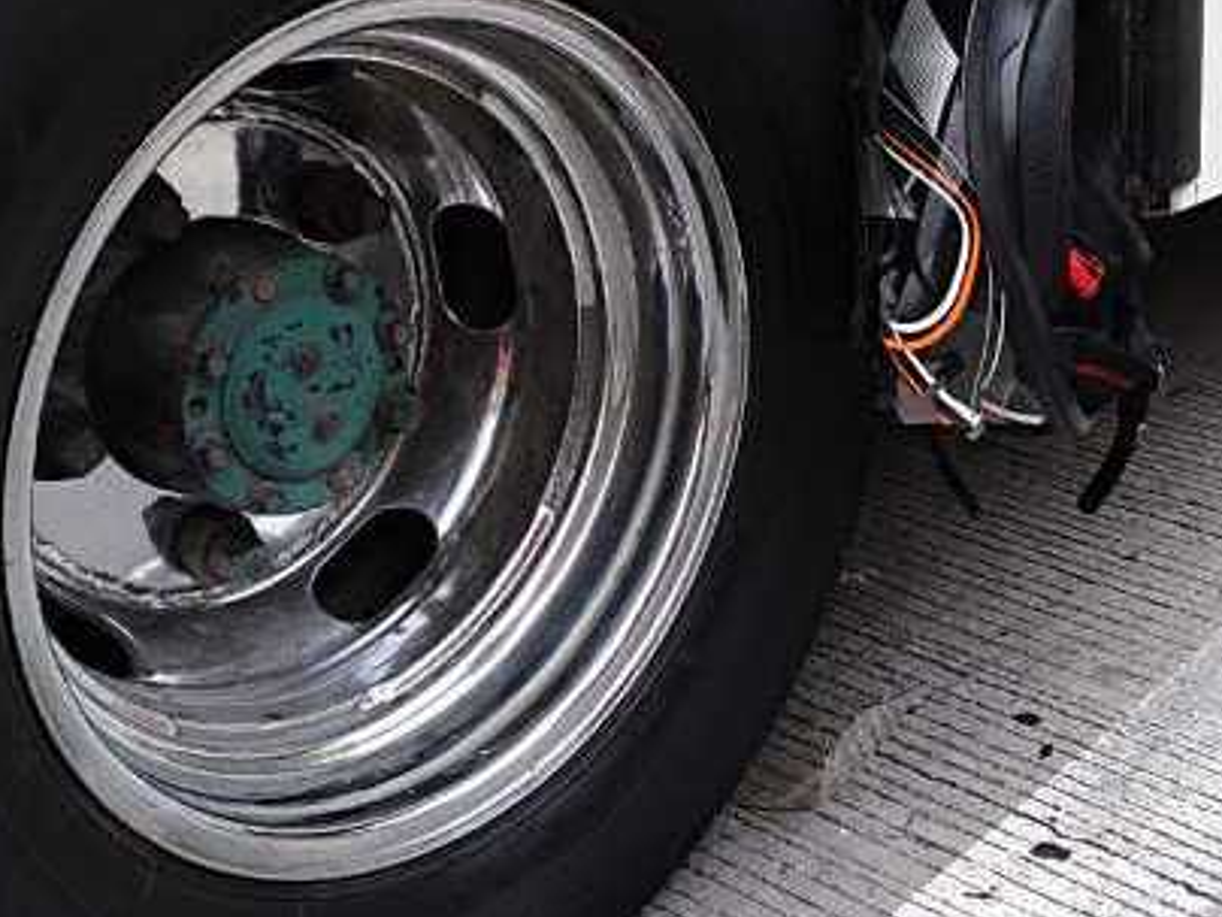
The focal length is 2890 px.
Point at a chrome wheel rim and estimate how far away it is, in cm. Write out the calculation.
Pixel: (446, 476)
Edge pixels: (210, 864), (573, 10)
Size in pixels = √((573 − 210)² + (864 − 10)²) = 928 px
Actual size ≈ 48.9 cm
Depth = focal length × actual size ÷ size in pixels = 2890 × 48.9 ÷ 928 = 152.3 cm
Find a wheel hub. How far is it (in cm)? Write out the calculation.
Pixel: (249, 370)
Edge pixels: (95, 343), (409, 400)
Size in pixels = √((409 − 95)² + (400 − 343)²) = 319 px
Actual size ≈ 16.1 cm
Depth = focal length × actual size ÷ size in pixels = 2890 × 16.1 ÷ 319 = 145.9 cm
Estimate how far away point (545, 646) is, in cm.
152.9
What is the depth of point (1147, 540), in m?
1.966
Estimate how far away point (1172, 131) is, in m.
1.632
